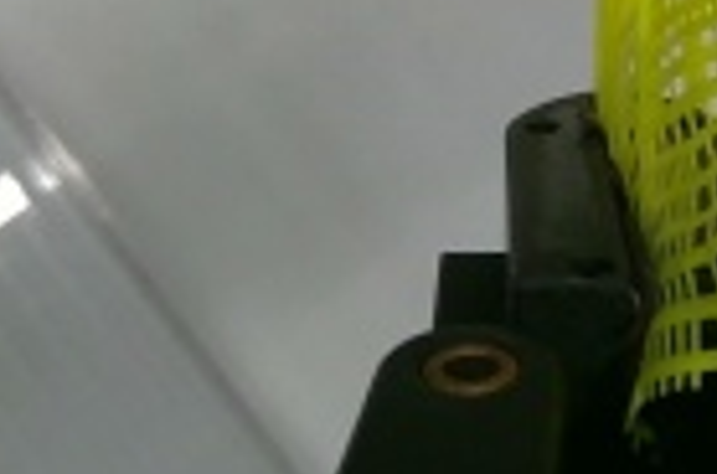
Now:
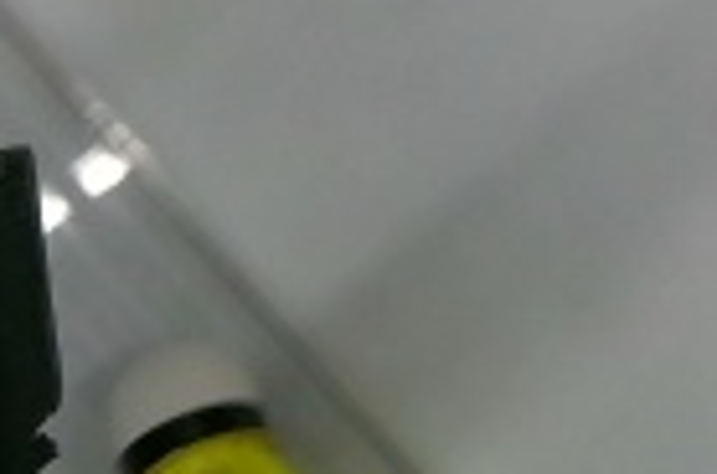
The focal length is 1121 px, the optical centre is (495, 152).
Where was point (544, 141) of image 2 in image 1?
[460, 233]
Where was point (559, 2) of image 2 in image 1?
[481, 119]
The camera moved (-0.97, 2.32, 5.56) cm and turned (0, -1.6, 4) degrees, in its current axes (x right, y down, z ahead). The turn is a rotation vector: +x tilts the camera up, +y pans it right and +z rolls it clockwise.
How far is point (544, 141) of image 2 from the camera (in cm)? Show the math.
Match in image 1: (460, 233)
Lens distortion: small
Corrected for the turn = (460, 233) rotated by (0, 1.6, -4) degrees = (497, 234)
Disparity in y = 234 - 141 = 93 px
Pixels from centre = 234 - 152 = 82 px
Depth = (focal length × move down - pixels from centre × move ahead) / disparity = (1121 × 2.32 - 82 × 5.56) / 93 = (2600.72 - 455.92) / 93 = 2144.8 / 93 = 23.1 cm
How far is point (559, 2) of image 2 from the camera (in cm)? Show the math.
Match in image 1: (481, 119)
Lens distortion: small
Corrected for the turn = (481, 119) rotated by (0, 1.6, -4) degrees = (510, 119)
Disparity in y = 119 - 2 = 117 px
Pixels from centre = 119 - 152 = -33 px
Depth = (focal length × move down - pixels from centre × move ahead) / disparity = (1121 × 2.32 - (-33) × 5.56) / 117 = (2600.72 - (-183.48)) / 117 = 2784.2 / 117 = 23.8 cm
